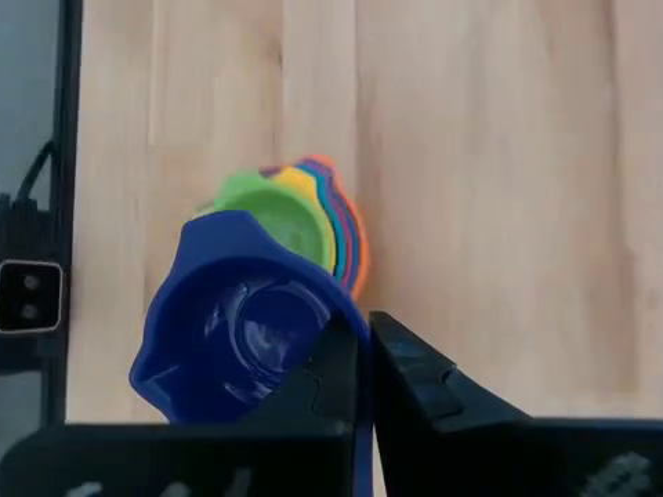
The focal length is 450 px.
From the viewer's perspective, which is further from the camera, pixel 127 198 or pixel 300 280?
pixel 127 198

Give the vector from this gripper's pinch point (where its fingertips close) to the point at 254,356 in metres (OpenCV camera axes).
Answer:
(-0.028, 0.009, 0.008)

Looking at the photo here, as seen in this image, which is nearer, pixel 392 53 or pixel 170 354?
pixel 170 354

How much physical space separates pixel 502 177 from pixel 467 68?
2.59 inches

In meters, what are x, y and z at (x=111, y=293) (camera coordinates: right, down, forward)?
(-0.145, 0.030, 0.291)

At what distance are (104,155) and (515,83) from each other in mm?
263

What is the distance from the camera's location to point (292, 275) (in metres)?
0.107

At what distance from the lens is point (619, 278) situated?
0.750 ft

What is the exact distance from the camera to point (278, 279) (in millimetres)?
112

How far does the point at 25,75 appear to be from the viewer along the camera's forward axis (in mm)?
1349

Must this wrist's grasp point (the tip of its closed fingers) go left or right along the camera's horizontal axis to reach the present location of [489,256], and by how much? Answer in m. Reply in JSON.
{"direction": "right", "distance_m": 0.077}

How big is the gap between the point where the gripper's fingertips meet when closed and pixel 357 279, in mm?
104

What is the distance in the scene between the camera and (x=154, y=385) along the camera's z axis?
0.105 meters

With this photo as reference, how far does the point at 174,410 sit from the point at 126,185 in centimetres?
22.9

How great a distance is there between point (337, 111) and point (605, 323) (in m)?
0.185

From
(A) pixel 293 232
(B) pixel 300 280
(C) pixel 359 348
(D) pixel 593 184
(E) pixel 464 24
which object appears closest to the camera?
(C) pixel 359 348

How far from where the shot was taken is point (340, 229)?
0.198m

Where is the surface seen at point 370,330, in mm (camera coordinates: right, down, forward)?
(8, 17, 93)

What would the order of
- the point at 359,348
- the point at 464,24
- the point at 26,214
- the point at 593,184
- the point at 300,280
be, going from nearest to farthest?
the point at 359,348
the point at 300,280
the point at 593,184
the point at 464,24
the point at 26,214

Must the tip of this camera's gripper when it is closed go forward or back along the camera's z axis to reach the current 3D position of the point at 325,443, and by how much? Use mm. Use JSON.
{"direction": "back", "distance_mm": 75}

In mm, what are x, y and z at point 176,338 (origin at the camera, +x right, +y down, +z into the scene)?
(-38, 22, 109)

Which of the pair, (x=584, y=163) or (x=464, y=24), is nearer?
(x=584, y=163)

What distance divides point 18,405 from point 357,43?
141.1 centimetres

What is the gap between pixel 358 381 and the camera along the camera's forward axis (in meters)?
0.077

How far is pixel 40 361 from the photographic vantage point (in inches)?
11.69

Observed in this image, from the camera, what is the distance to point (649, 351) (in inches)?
8.77

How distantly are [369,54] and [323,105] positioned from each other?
0.040 m
